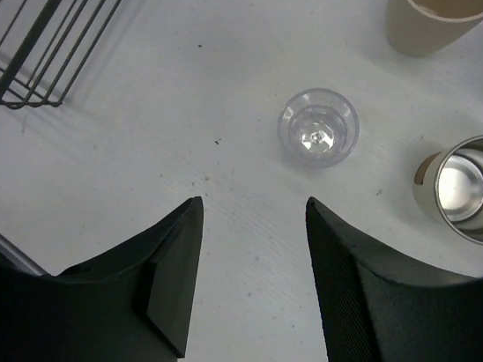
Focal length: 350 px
**Suppose the right side of the image were blacked out. Would the steel-lined cup near (473, 190) be hidden? Answer in JSON.**
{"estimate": "yes"}

**Holding the steel-lined cup near (473, 190) still, which way must the gripper be shifted, right or left as the camera sees it, to end up at the steel-lined cup near (473, 190)? Answer in JSON.**
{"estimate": "right"}

